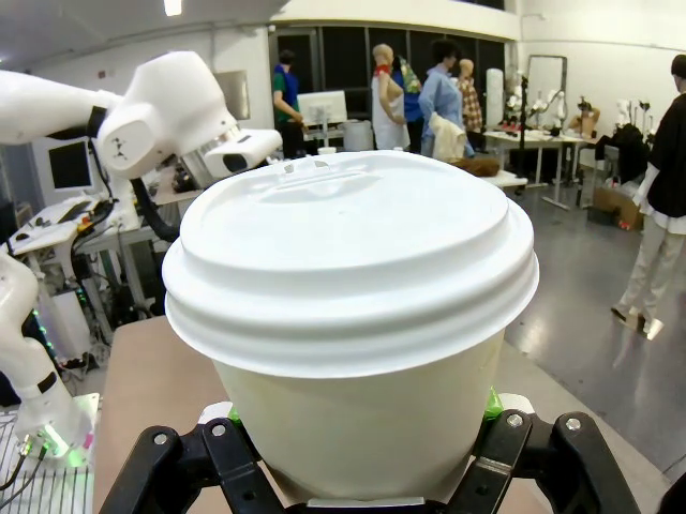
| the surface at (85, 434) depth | 0.7 m |
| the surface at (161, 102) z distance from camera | 0.4 m |
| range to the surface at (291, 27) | 5.4 m |
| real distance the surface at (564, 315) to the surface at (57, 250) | 3.2 m |
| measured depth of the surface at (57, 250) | 1.9 m |
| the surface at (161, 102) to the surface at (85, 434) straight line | 0.7 m |
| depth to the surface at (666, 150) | 1.5 m |
